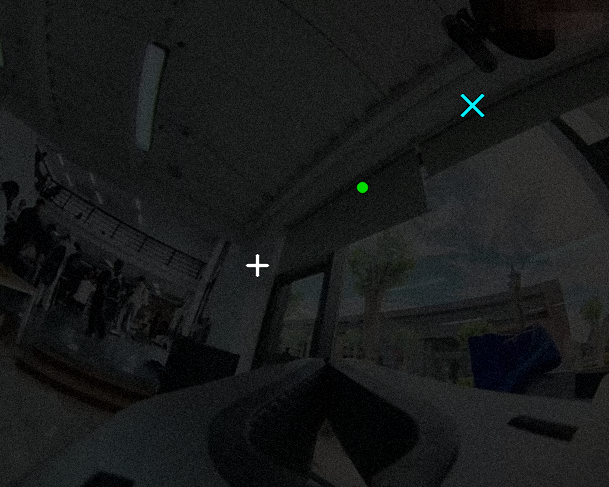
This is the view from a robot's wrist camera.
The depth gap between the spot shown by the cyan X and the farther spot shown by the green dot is 71 centimeters.
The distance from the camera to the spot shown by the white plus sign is 232 centimeters.
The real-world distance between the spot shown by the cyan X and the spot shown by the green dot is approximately 109 centimeters.
